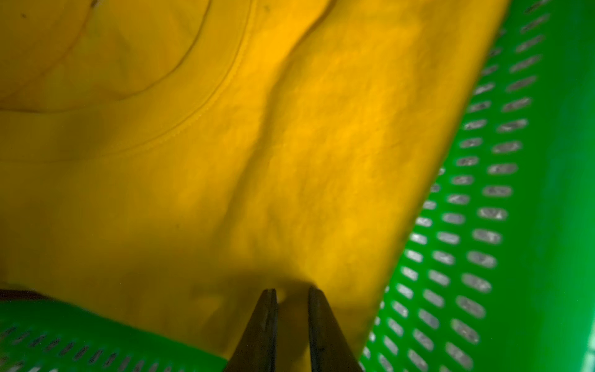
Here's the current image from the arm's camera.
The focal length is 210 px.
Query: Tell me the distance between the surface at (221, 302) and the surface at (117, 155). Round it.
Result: Roughly 8 cm
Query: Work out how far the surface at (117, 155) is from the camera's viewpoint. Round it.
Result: Roughly 10 cm
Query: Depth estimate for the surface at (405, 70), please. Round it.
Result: Roughly 9 cm
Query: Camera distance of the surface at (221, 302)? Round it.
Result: Roughly 10 cm
